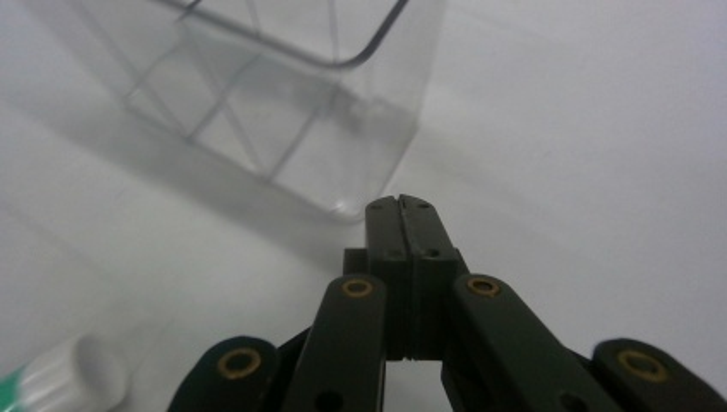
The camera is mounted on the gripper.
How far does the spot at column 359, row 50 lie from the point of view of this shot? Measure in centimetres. 18 centimetres
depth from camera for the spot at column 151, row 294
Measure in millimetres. 138 millimetres
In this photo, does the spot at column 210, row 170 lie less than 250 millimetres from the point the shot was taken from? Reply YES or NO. YES
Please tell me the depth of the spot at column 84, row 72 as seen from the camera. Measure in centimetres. 18 centimetres
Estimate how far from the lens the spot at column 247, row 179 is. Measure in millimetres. 156 millimetres
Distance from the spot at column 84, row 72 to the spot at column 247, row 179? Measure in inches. 4 inches
